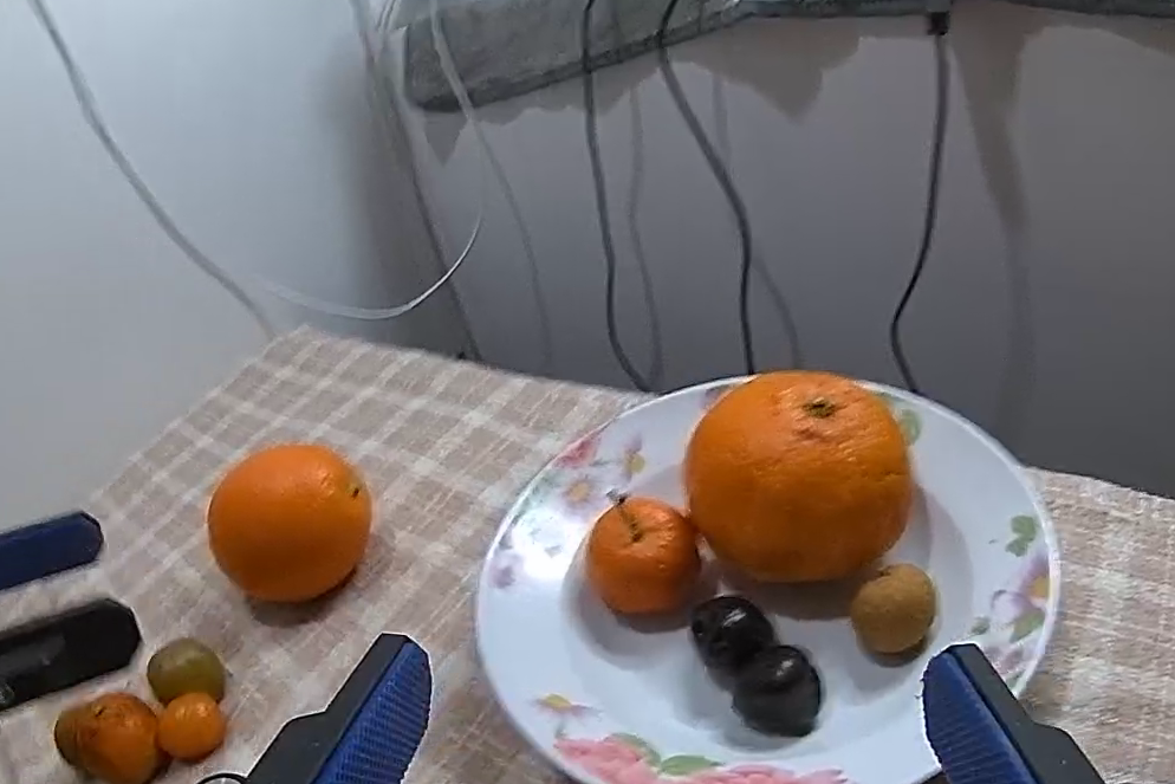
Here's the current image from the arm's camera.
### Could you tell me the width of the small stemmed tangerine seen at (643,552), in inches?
1.5 inches

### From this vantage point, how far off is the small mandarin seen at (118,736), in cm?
19.5 centimetres

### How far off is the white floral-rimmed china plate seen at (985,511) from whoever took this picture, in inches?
8.6 inches

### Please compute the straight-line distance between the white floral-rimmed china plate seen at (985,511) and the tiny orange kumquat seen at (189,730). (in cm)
28.8 centimetres

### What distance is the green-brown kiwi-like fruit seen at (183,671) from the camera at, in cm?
22.8 centimetres

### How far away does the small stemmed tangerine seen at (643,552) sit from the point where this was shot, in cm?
22.1 centimetres

